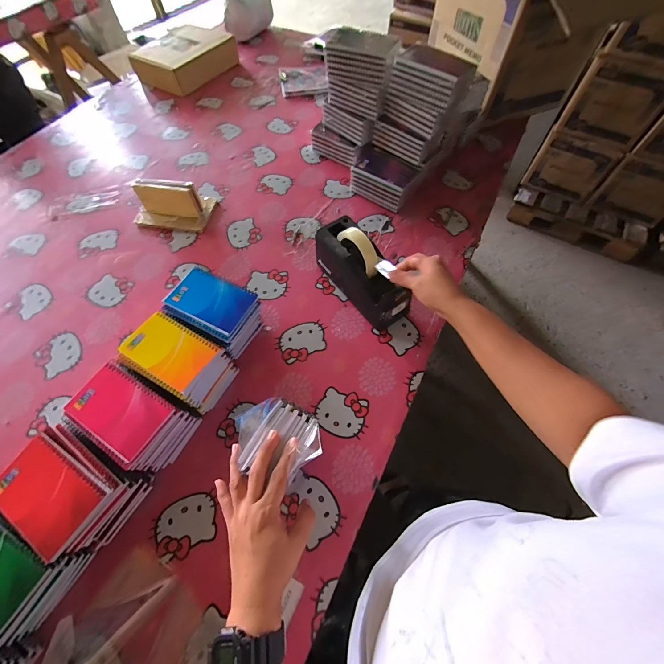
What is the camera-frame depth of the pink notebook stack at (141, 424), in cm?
45.8
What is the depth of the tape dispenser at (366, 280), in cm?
56.1
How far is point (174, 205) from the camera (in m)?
0.644
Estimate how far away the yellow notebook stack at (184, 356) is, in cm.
49.7
